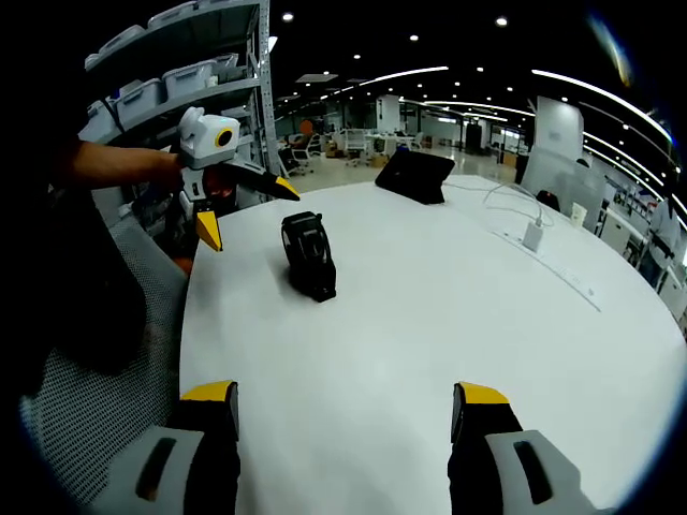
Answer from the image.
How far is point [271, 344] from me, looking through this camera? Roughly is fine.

About 9 in.

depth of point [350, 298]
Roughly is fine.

It's about 11 in away.

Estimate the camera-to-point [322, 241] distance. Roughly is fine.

Looks like 10 in.

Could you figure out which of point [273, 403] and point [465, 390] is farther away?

Looks like point [273, 403].

